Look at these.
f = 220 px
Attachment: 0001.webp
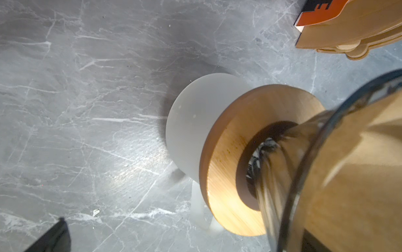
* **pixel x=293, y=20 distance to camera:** 9.6 inches
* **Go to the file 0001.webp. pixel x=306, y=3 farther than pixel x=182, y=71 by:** 1.3 inches
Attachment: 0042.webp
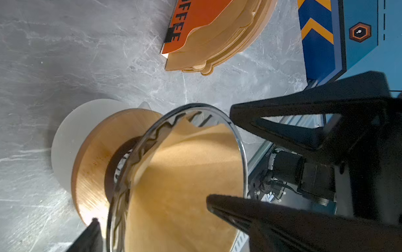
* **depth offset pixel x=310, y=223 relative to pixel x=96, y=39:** -5.1 inches
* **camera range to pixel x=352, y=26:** 22.8 inches
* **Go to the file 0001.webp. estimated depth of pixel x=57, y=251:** 3.2 inches
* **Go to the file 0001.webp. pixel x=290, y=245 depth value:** 2.9 inches
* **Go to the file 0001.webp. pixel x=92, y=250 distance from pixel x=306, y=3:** 13.1 inches
